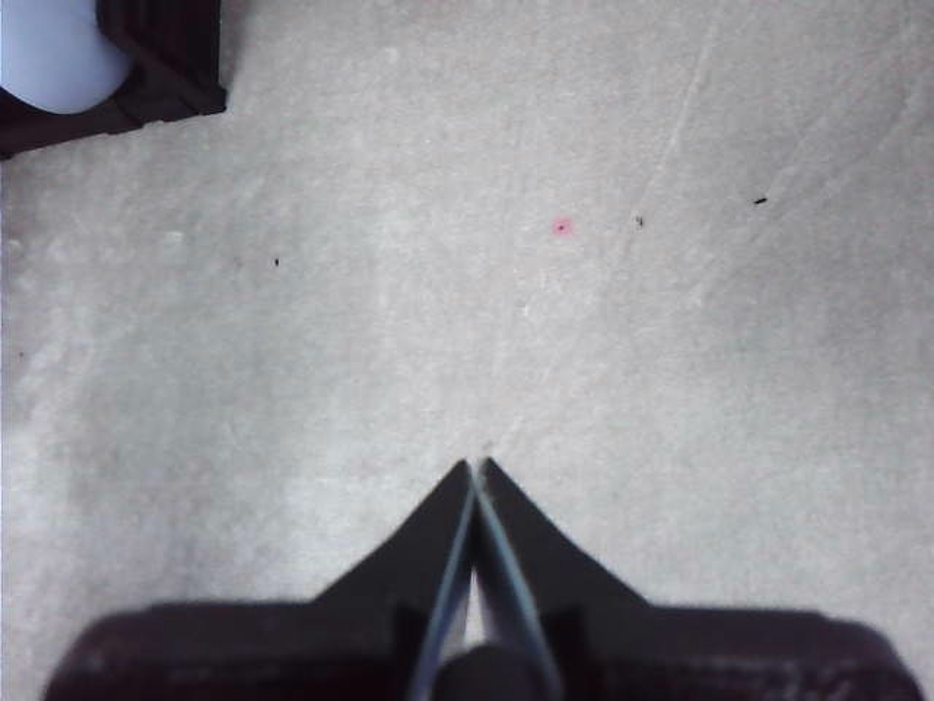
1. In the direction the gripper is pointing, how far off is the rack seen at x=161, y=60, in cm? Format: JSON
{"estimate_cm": 26.3}
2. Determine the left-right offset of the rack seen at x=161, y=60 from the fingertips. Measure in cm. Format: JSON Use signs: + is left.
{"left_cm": 16.6}
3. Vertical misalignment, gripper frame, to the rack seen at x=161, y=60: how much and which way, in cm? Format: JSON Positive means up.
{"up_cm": 8.8}
